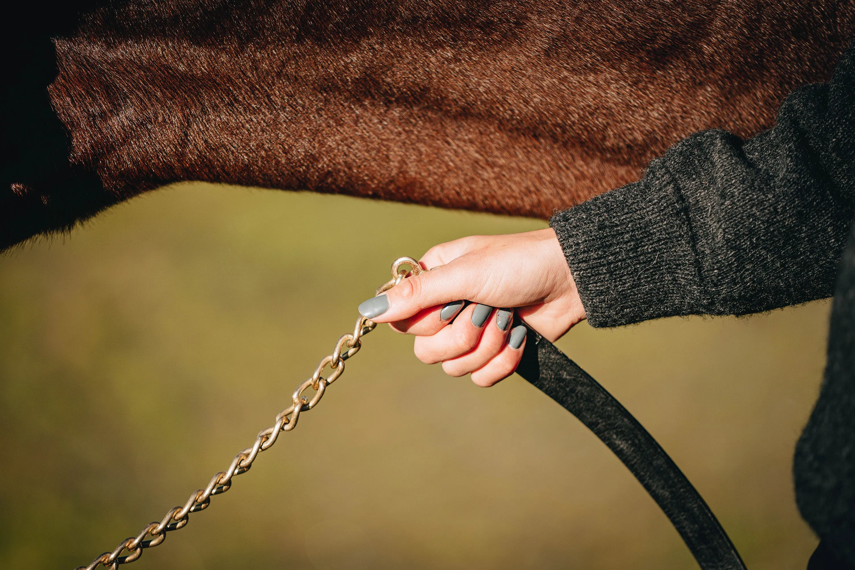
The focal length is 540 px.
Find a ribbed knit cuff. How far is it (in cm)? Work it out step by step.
Position in the image: (632, 252)
Endpoints: (625, 187), (640, 320)
Size in pixels = √((640 - 625)² + (320 - 187)²) = 134 px
Physical size ≈ 8.5 cm
Distance from the camera = focal length × physical size / size in pixels = 540 × 8.5 / 134 = 34.3 cm
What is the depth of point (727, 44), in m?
0.364
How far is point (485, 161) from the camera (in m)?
0.418
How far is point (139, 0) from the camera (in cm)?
34.9
